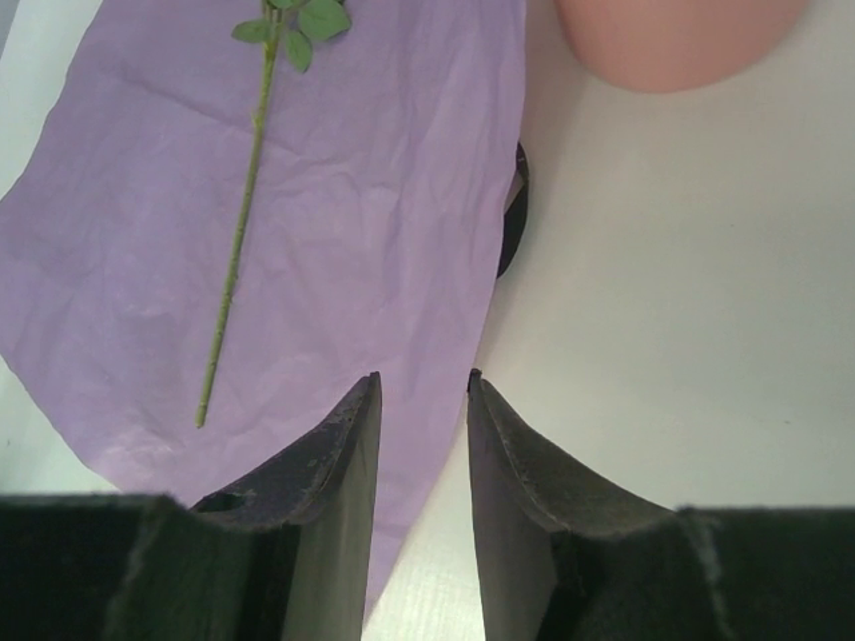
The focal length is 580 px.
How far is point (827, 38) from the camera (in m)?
0.271
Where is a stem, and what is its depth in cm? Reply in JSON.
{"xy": [277, 27], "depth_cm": 43.4}
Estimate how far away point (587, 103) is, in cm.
31.8
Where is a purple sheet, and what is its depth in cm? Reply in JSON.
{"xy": [80, 279], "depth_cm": 47.4}
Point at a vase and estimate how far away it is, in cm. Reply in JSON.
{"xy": [655, 46], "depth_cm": 26.4}
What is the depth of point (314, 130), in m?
0.403
